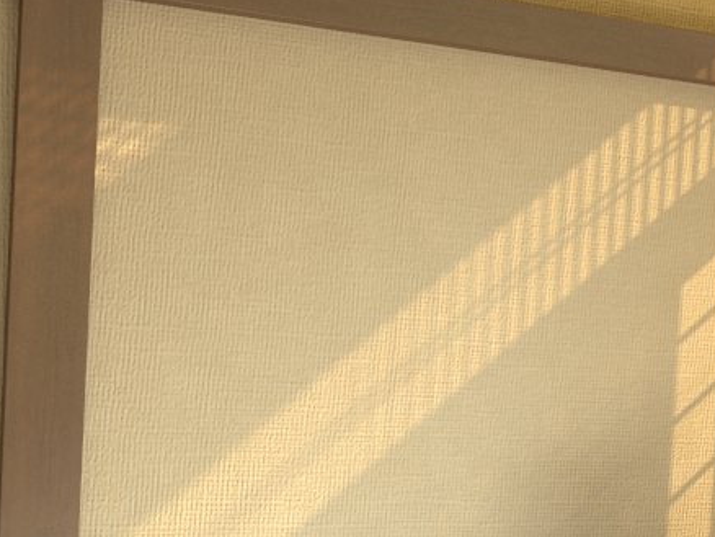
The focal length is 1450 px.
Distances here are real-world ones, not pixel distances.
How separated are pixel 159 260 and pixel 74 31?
605 millimetres

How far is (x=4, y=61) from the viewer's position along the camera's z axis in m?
3.77

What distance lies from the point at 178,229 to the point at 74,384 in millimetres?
491

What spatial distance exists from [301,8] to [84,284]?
3.04 feet

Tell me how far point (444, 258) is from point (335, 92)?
1.81 ft

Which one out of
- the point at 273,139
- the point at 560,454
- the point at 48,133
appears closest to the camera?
the point at 48,133

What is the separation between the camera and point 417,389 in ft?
13.5

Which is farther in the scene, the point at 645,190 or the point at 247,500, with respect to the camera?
the point at 645,190

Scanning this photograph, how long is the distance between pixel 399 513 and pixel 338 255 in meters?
0.75

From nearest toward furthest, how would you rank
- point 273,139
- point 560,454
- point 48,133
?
point 48,133
point 273,139
point 560,454

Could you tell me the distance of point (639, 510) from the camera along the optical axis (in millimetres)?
4332

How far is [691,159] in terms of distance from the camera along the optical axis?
14.5 feet

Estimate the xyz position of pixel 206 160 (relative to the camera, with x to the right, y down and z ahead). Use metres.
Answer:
(-0.39, -0.28, 3.92)

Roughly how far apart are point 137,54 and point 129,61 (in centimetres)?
3

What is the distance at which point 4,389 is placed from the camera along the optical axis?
12.2 ft

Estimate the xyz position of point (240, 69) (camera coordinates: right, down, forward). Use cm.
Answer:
(-30, -52, 396)

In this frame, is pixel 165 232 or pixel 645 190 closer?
pixel 165 232

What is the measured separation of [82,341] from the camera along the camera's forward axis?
3734mm

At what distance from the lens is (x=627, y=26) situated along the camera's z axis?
14.0 feet

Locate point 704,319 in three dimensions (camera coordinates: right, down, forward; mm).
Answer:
(1075, 154, 4415)

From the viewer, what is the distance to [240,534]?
393 cm

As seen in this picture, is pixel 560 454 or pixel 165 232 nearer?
pixel 165 232

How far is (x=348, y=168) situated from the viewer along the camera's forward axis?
4.05 m
